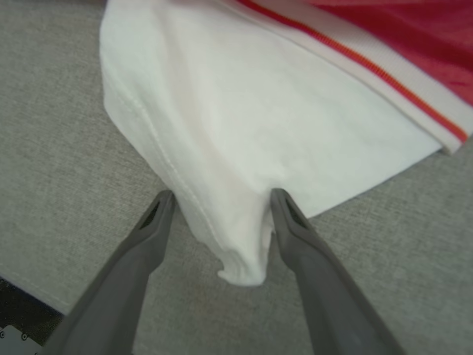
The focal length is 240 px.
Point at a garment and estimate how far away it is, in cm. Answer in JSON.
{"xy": [249, 109], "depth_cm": 9.8}
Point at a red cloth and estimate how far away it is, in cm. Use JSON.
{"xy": [461, 37], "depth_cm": 7.3}
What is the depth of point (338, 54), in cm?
9.2
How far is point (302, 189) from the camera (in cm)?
9.4
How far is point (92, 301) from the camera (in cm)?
6.0
